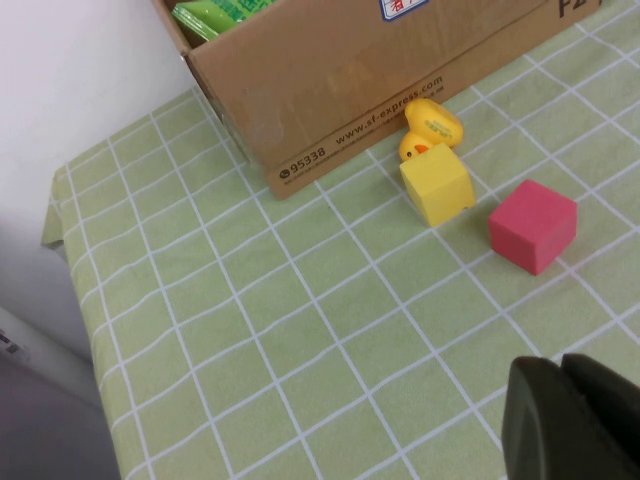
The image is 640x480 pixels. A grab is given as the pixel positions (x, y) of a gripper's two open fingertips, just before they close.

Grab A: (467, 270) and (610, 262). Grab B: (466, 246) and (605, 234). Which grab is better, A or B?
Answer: B

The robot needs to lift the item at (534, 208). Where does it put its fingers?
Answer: [[488, 280], [575, 193]]

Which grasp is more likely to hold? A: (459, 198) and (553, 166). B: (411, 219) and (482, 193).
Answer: B

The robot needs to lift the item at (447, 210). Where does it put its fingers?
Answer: [[400, 212], [476, 176]]

